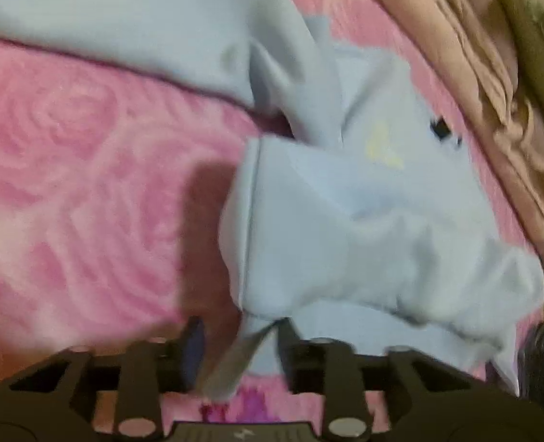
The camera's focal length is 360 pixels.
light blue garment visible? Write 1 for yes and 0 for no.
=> 1
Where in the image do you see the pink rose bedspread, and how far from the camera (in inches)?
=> (24, 181), 4.9 inches
